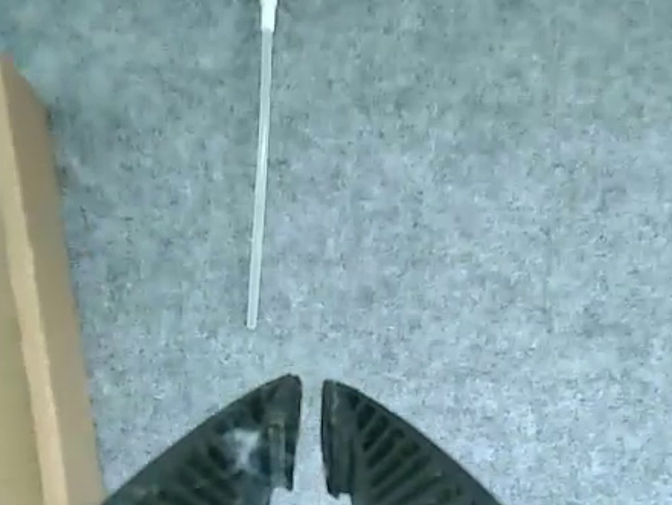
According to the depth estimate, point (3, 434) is 21.0 cm from the camera.
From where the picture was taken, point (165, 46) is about 22.2 cm away.
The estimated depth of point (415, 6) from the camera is 22.8 cm.
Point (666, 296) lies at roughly 22.5 cm from the camera.
